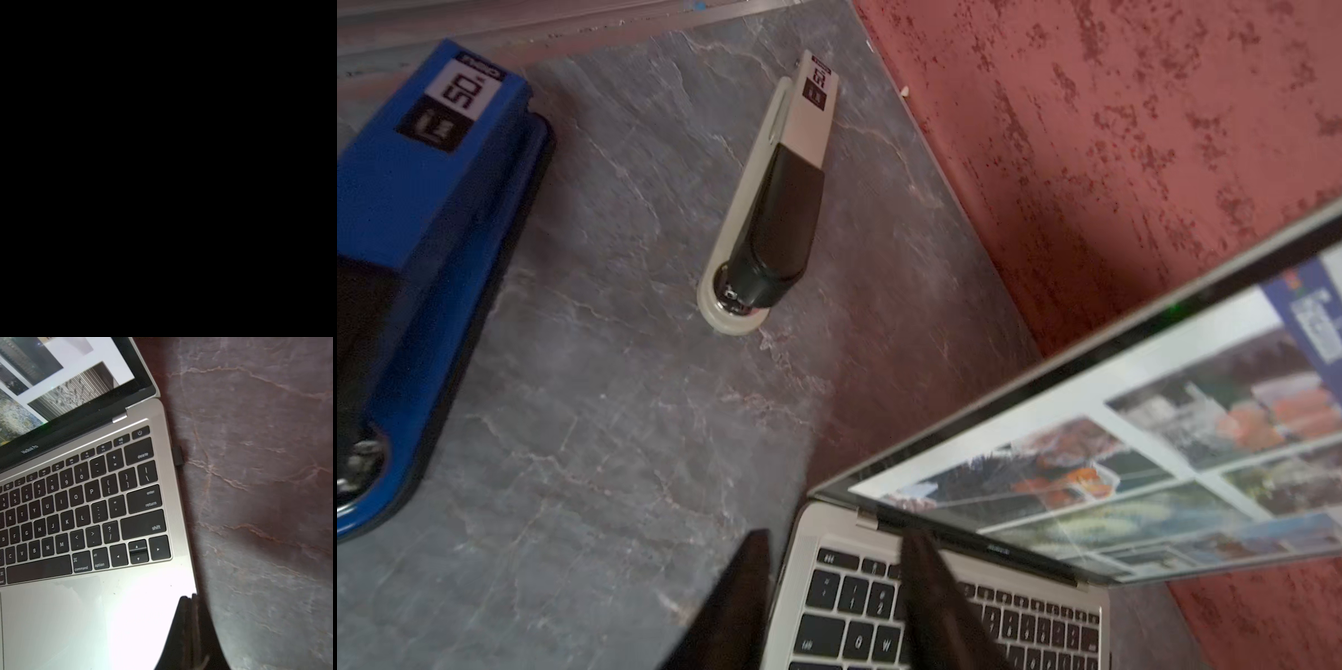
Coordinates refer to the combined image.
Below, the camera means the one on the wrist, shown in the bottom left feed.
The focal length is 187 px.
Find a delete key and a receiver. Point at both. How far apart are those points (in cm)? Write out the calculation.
Delete key: at (141, 452), depth ≈ 15.8 cm
Receiver: at (178, 455), depth ≈ 15.1 cm
Offset across the image ≈ 3.2 cm
Depth offset = 15.8 - 15.1 = 0.7 cm
Distance = √(offset across the image² + depth offset²) = √(3.2² + 0.7²) = 3.3 cm
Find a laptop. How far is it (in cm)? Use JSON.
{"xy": [88, 625], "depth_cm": 16.5}
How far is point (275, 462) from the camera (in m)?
0.132
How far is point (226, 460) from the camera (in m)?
0.143
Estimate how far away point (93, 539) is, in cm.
16.8
